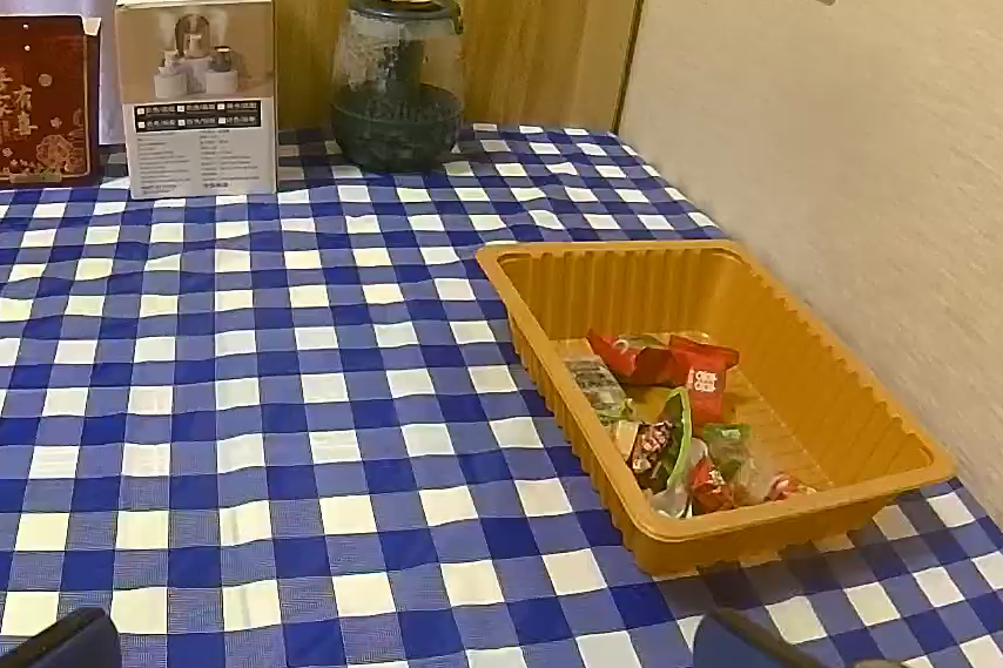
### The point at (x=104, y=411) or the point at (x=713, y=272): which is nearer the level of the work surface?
the point at (x=104, y=411)

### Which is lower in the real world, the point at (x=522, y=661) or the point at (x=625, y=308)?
the point at (x=522, y=661)

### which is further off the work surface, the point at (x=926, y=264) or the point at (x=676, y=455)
the point at (x=926, y=264)

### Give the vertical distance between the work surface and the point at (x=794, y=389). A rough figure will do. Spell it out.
twenty-four millimetres

